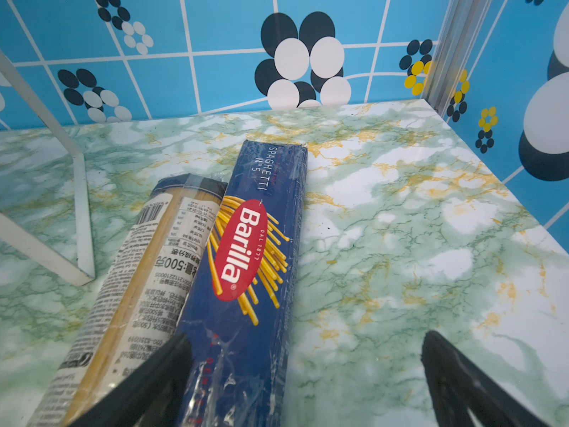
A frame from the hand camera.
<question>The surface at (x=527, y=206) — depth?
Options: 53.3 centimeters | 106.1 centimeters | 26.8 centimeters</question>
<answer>26.8 centimeters</answer>
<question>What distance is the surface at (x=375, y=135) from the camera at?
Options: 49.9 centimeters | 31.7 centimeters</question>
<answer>31.7 centimeters</answer>
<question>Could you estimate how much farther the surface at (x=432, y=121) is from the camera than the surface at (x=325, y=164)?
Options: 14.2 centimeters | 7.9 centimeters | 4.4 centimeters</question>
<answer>4.4 centimeters</answer>
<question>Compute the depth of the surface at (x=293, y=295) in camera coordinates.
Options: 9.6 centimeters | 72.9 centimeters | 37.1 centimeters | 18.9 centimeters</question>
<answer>18.9 centimeters</answer>
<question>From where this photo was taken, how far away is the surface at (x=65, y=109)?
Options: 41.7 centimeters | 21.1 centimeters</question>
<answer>41.7 centimeters</answer>
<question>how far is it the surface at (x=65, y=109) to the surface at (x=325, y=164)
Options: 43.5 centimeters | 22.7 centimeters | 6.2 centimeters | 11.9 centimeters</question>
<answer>43.5 centimeters</answer>
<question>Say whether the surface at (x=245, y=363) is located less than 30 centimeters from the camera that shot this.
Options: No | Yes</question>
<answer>Yes</answer>
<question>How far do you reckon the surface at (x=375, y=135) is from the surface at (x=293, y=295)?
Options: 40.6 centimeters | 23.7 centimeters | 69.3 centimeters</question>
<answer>23.7 centimeters</answer>
